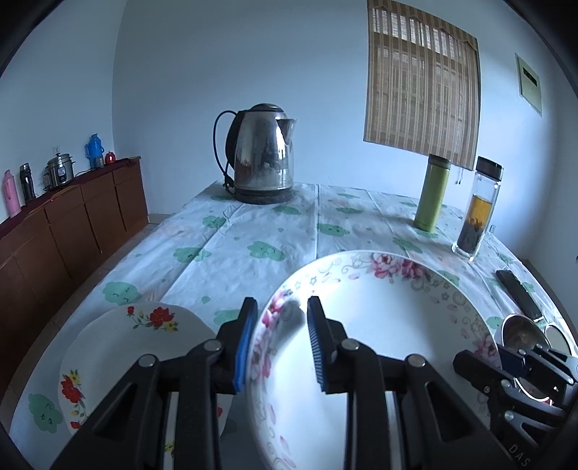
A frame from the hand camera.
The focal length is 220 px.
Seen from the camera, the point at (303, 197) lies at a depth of 58.0 centimetres.
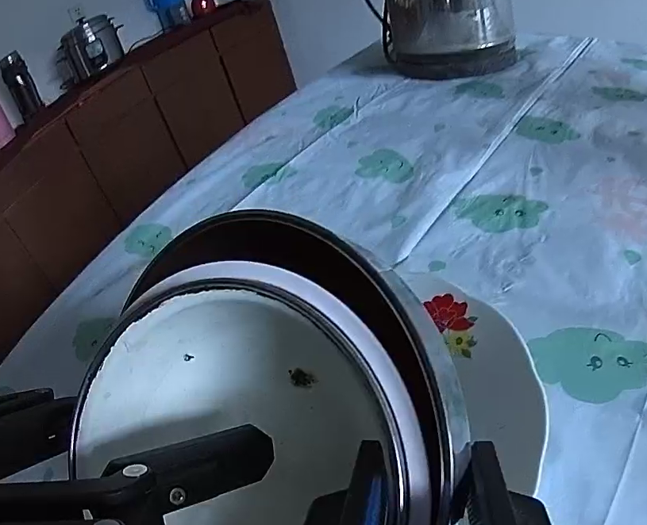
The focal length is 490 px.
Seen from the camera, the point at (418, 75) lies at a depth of 57.0 centimetres.
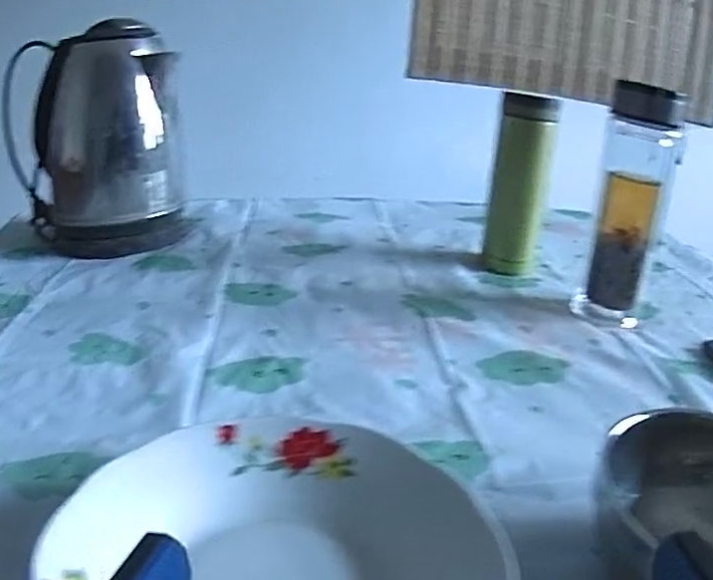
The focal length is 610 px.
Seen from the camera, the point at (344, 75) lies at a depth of 181.9 centimetres.
